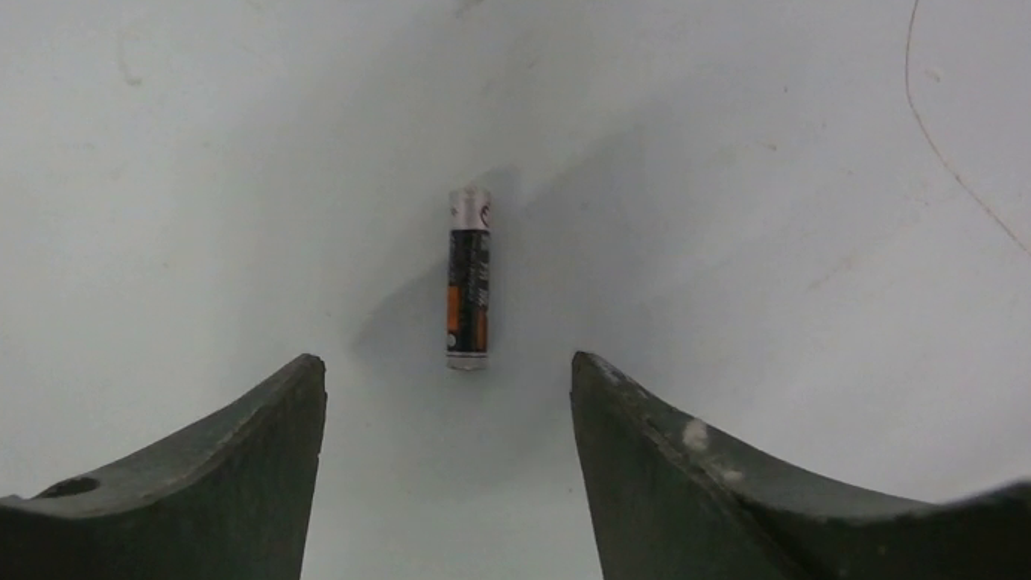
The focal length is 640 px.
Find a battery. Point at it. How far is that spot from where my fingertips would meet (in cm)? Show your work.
Where the fingertips would meet: at (446, 367), depth ≈ 14.9 cm
Battery: at (468, 200), depth ≈ 15.4 cm
Ahead = object depth - fingertip depth = 15.4 - 14.9 = 0.5 cm
Right of the fingertips ≈ 0.5 cm
Down from the fingertips ≈ -3.9 cm
Straight-line distance = sqrt(ahead^2 + right^2 + down^2) = sqrt(0.5^2 + 0.5^2 + (-3.9)^2) = 4.0 cm
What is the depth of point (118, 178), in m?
0.172
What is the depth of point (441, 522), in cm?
15.6
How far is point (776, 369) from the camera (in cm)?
14.7
